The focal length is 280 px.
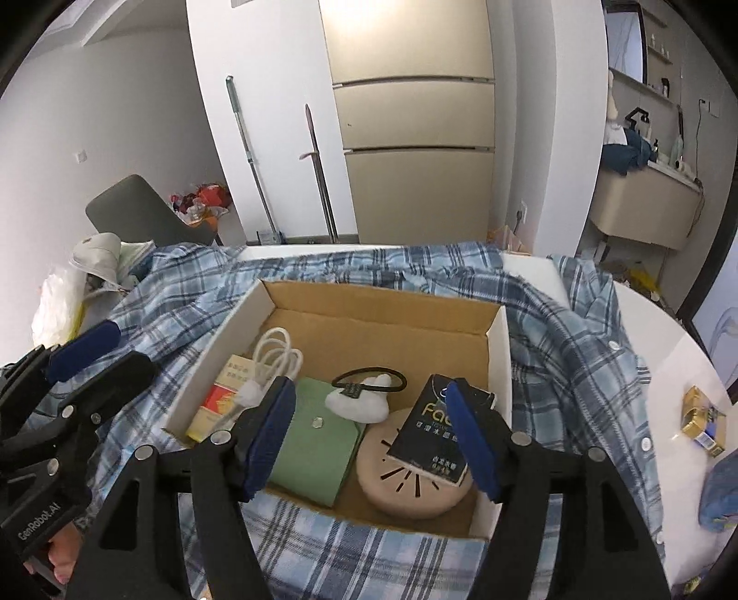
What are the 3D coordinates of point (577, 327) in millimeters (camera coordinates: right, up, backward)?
(178, -16, -192)

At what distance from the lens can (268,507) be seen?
0.527 ft

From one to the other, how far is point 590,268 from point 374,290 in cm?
27.7

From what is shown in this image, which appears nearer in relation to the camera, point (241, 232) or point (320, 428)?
point (320, 428)

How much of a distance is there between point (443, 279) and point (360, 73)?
80.8 centimetres

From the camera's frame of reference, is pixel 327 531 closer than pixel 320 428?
Yes

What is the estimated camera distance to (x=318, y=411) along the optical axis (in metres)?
0.210

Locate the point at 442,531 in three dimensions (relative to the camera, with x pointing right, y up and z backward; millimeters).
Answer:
(49, -146, -138)

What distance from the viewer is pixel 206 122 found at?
2.352m

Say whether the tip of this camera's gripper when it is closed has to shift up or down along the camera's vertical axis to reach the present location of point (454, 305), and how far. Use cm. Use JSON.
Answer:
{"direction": "up", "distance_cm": 3.9}

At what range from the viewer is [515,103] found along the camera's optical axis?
3.253ft

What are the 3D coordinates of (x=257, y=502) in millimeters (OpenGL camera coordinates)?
(-82, -145, -163)

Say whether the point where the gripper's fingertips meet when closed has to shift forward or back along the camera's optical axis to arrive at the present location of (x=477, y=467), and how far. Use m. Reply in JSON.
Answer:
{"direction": "back", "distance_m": 0.055}

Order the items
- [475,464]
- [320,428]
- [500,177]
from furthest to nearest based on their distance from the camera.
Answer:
[500,177] > [320,428] > [475,464]

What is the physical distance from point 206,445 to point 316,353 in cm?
19.2

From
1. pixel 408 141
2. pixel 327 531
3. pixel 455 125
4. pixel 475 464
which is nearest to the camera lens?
pixel 475 464

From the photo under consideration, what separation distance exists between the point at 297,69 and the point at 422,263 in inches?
54.93

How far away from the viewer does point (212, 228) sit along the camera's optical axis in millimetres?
1250

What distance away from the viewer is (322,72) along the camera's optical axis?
102.4 cm

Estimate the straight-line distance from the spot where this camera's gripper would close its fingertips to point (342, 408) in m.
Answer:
0.066

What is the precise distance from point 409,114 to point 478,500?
97.0 cm

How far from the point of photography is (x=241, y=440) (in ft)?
0.239

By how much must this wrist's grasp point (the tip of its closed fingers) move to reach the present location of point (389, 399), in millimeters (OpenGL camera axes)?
(16, -37, -89)

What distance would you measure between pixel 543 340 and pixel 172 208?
3251mm

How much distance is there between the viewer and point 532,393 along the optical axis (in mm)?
203

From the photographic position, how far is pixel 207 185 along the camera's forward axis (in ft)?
8.109

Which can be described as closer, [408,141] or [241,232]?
[408,141]
